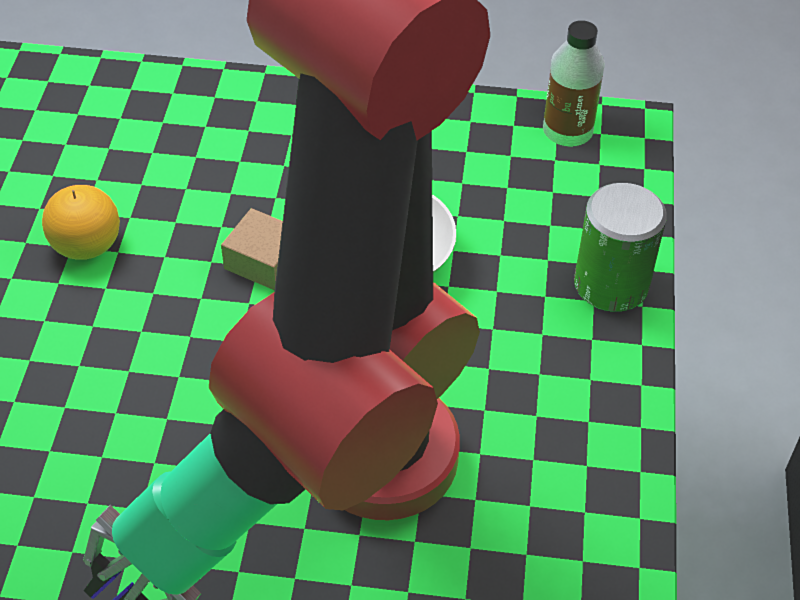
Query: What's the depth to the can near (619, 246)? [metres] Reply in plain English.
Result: I'd say 1.22 m.
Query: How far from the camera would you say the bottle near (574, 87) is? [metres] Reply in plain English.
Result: Its depth is about 1.38 m.
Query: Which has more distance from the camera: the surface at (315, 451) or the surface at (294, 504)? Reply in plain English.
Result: I think the surface at (294, 504).
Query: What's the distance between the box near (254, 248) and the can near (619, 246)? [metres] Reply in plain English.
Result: My estimate is 0.35 m.
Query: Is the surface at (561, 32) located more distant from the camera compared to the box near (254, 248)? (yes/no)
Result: yes
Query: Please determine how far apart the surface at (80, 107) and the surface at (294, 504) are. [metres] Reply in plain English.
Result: Straight line: 0.56 m.
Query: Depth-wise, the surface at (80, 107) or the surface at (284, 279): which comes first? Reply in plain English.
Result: The surface at (284, 279) is nearer.
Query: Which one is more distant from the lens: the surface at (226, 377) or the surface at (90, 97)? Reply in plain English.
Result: It would be the surface at (90, 97).
